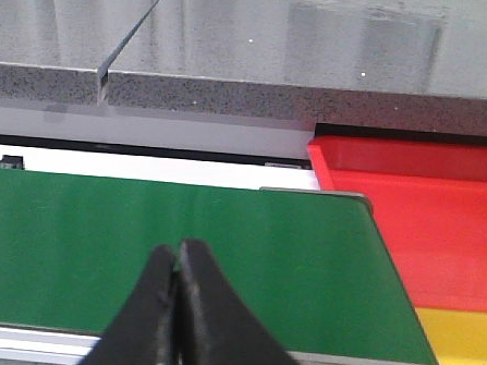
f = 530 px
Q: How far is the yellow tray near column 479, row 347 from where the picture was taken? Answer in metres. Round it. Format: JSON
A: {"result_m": 0.34}
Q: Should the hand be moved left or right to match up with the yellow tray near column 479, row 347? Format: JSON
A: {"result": "right"}
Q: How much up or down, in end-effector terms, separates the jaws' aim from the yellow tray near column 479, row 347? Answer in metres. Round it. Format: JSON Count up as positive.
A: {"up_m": -0.17}
